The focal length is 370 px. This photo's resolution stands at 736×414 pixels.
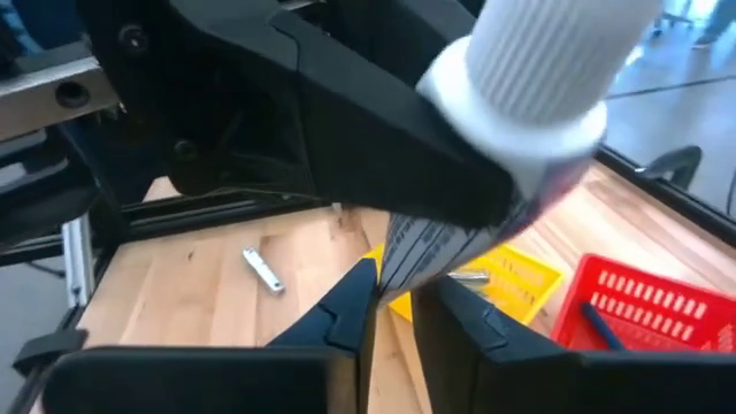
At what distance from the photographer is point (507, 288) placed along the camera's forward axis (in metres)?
0.374

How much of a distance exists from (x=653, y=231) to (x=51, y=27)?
2.330ft

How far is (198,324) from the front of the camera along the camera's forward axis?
1.275ft

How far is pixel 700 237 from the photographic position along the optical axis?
16.64 inches

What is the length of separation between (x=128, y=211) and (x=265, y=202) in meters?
0.197

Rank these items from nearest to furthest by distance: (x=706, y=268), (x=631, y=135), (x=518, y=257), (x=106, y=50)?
(x=106, y=50)
(x=518, y=257)
(x=706, y=268)
(x=631, y=135)

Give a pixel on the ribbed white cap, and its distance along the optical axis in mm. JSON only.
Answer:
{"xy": [539, 58], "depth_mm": 49}

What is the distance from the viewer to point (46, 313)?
422 millimetres

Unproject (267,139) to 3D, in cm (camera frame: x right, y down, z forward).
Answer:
(-2.3, -1.6, 8.7)

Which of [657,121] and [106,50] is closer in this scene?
[106,50]

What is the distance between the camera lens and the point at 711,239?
0.418 m

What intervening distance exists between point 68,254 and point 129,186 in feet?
0.451

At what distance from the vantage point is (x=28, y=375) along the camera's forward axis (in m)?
0.358

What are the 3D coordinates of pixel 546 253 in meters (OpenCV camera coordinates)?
(0.207, 0.051, 0.425)

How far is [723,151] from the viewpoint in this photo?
2.175m

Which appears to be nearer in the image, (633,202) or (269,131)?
(269,131)

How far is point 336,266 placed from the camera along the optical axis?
44.3 cm

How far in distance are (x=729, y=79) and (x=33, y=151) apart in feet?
14.285
